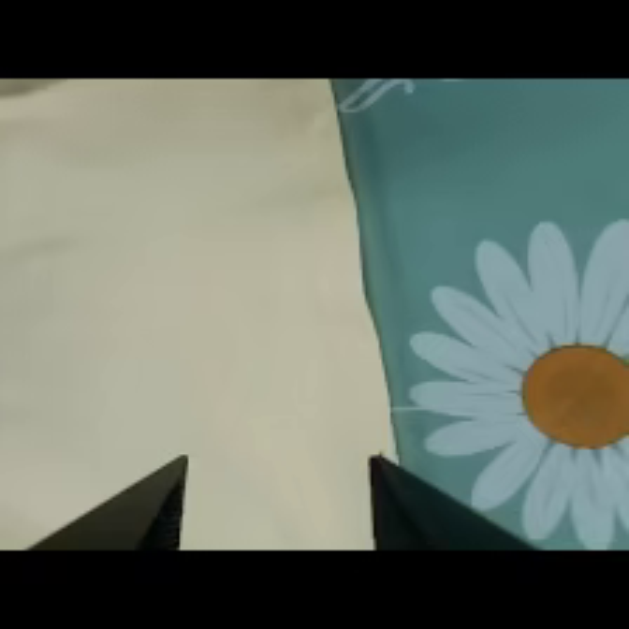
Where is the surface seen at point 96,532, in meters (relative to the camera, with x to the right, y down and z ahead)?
(-0.037, 0.039, 0.137)

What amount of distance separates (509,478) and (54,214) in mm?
231

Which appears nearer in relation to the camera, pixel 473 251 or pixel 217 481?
pixel 473 251

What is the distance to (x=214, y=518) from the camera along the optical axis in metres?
0.33

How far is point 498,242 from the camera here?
8.50 inches

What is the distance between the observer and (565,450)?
0.23 m

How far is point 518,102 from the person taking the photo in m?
0.20

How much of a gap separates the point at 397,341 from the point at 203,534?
6.29 inches

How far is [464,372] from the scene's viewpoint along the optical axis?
239 mm

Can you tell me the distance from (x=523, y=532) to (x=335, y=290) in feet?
0.40

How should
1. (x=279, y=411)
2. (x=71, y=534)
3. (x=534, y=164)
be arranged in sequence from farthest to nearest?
(x=279, y=411)
(x=534, y=164)
(x=71, y=534)

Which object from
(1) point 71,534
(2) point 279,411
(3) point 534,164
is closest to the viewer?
(1) point 71,534

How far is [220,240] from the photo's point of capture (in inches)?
10.49

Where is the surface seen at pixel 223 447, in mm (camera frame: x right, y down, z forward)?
(-24, 47, 310)

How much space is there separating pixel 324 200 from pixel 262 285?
4.6cm

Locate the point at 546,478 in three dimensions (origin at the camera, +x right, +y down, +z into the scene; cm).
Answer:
(10.2, 4.8, 24.2)

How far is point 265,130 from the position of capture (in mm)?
239

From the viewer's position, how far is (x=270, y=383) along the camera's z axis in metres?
0.28

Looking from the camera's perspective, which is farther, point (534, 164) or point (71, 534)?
point (534, 164)

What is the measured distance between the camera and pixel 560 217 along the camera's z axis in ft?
0.67

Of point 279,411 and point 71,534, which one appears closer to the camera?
point 71,534

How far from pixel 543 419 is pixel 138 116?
0.642 feet

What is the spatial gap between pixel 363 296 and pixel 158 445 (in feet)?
0.47
